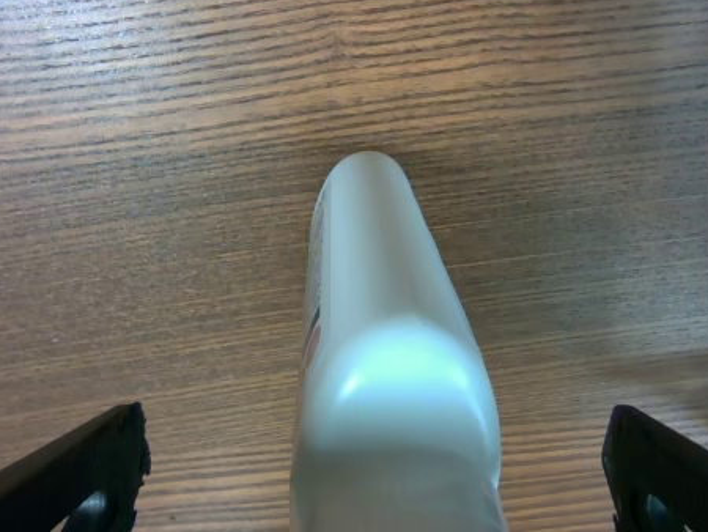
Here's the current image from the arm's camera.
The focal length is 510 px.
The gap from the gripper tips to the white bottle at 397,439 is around 2.8 cm.
